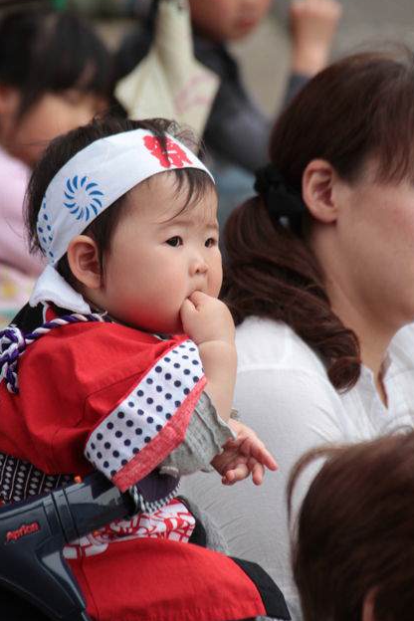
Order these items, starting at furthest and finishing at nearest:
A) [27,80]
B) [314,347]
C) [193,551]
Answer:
[27,80]
[314,347]
[193,551]

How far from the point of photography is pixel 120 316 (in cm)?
374

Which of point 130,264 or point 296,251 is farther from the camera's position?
point 296,251

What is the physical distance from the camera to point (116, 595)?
3.52 m

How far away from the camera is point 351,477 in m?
3.14

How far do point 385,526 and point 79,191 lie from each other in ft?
3.10

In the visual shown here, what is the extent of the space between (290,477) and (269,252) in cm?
137

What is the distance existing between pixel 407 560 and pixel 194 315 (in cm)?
76

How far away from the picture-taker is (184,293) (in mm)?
3707

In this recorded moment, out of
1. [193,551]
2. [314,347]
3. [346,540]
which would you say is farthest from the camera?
[314,347]

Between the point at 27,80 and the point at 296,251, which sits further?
the point at 27,80

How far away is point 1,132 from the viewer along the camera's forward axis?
334 inches

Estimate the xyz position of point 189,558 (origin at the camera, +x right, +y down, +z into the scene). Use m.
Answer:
(-0.02, 0.35, 3.61)

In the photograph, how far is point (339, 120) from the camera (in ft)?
17.1

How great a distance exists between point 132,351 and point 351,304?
1.93 metres

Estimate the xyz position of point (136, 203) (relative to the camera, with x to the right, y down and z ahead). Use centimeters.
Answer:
(-10, -16, 375)

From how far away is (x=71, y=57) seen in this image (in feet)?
27.7

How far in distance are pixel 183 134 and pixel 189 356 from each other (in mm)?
898

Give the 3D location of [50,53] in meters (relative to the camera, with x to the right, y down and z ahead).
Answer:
(-0.51, -0.84, 8.39)

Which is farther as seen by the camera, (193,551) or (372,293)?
(372,293)

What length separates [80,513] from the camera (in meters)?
3.29

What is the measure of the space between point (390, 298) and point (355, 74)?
18.1 inches

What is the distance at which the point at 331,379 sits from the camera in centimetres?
490
